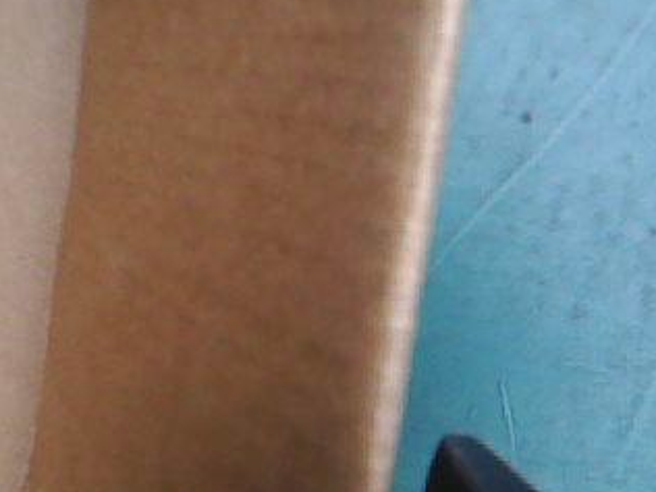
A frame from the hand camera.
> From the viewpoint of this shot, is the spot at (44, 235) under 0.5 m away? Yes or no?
yes
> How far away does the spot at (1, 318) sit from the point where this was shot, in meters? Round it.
It's roughly 0.20 m from the lens.
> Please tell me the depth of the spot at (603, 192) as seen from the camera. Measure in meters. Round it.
Roughly 0.20 m.
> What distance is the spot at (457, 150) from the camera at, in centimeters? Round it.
Its depth is about 20 cm.
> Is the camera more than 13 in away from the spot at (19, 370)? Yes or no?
no
